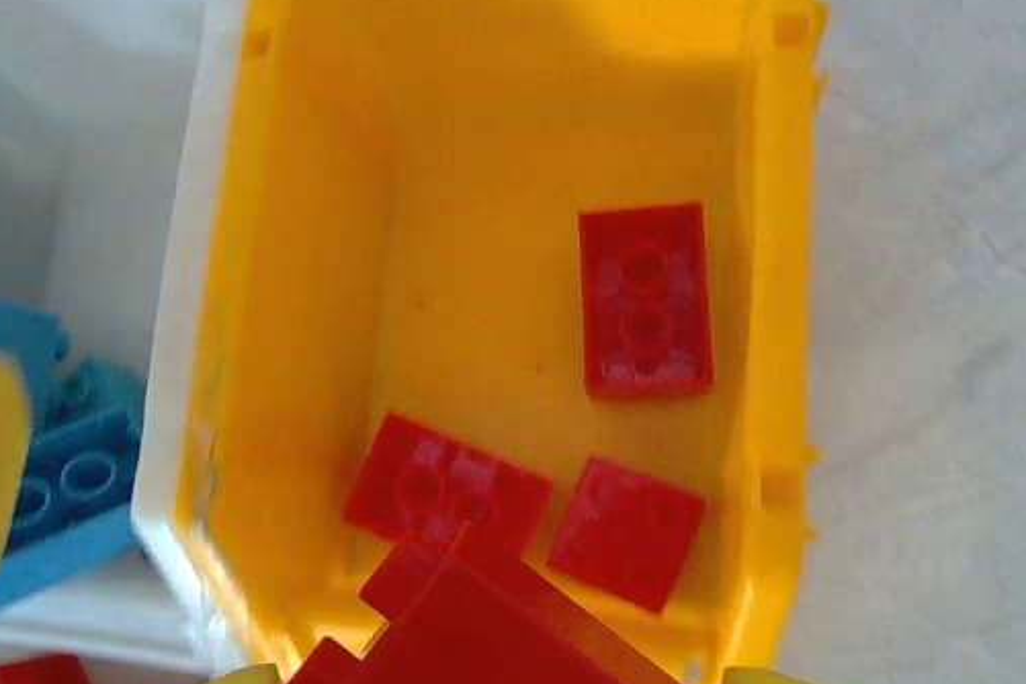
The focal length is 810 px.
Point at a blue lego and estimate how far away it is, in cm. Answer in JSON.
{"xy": [9, 328], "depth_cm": 21.9}
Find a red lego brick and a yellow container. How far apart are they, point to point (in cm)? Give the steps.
Red lego brick: pixel (642, 257), depth ≈ 20.9 cm
Yellow container: pixel (455, 84), depth ≈ 23.0 cm
Difference across the image ≈ 7.3 cm
Depth difference = 23.0 - 20.9 = 2.1 cm
Distance = sqrt(difference across the image^2 + depth difference^2) = sqrt(7.3^2 + 2.1^2) = 7.6 cm
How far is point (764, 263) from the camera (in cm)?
15.0
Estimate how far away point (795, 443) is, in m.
0.14
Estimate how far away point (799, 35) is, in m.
0.15
